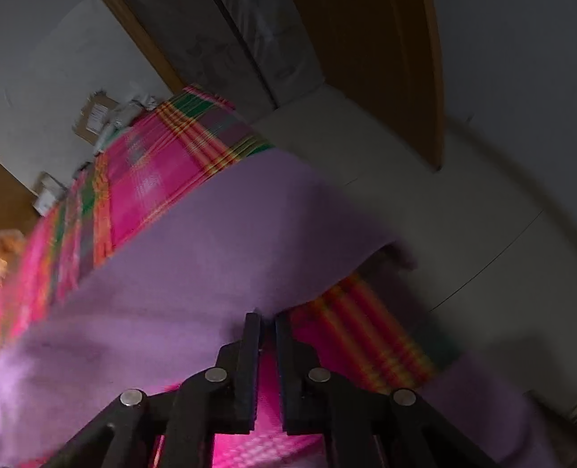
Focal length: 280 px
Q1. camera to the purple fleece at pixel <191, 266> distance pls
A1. 16.1 cm.

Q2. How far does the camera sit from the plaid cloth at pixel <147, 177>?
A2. 26.4 cm.

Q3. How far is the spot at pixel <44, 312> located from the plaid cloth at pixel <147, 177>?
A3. 20.7 cm.

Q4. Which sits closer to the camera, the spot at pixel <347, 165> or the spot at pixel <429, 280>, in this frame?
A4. The spot at pixel <429, 280>.

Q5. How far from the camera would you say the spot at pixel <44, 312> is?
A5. 21.7 cm.

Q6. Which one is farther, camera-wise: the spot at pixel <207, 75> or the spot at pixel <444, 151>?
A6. The spot at pixel <207, 75>.

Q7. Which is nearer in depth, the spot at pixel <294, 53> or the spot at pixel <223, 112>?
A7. The spot at pixel <223, 112>.

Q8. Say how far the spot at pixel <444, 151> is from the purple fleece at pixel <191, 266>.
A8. 118.9 cm.

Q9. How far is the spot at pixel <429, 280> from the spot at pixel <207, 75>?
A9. 145.0 cm.

